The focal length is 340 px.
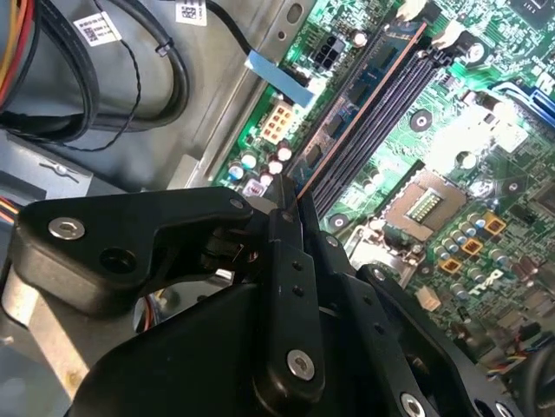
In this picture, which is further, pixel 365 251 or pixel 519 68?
pixel 365 251

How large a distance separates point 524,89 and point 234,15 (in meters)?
0.153

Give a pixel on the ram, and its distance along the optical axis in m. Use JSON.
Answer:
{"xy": [360, 96], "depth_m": 0.170}

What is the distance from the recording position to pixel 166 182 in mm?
216

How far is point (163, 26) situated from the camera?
172 millimetres

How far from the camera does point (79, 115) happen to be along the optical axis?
0.173 meters

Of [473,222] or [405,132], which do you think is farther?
[473,222]

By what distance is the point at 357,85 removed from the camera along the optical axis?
17.0cm

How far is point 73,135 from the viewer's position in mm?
171

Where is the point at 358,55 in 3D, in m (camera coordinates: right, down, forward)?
(0.040, -0.074, 0.165)

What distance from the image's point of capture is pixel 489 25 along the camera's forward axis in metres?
0.162

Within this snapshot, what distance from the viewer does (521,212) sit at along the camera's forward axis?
0.698 ft

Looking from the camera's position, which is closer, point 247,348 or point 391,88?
point 247,348

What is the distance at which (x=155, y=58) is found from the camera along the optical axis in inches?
7.16

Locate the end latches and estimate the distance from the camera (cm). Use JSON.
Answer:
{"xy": [450, 36], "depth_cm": 14.8}

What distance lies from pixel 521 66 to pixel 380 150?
3.11 inches

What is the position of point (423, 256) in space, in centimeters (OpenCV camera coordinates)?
(9.7, 3.2, 22.5)

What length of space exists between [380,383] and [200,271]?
2.31 inches

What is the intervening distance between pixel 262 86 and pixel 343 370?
14.8 centimetres
